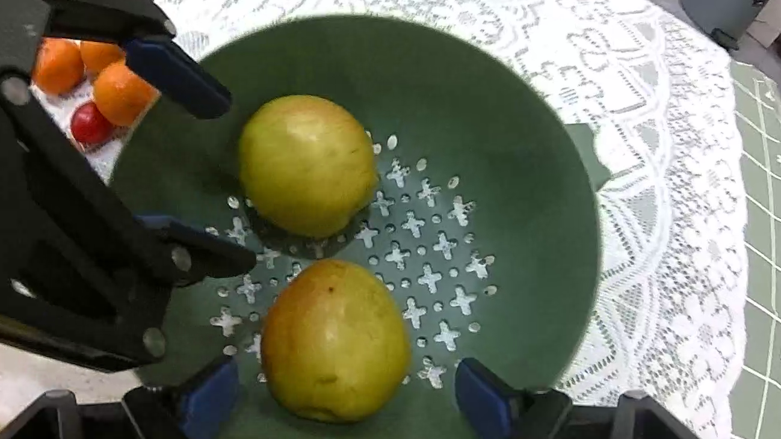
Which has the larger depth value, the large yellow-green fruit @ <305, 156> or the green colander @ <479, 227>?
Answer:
the green colander
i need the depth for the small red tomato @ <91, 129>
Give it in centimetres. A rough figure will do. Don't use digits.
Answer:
twenty-five centimetres
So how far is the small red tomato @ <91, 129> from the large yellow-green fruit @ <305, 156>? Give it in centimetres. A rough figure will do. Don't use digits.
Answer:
sixteen centimetres
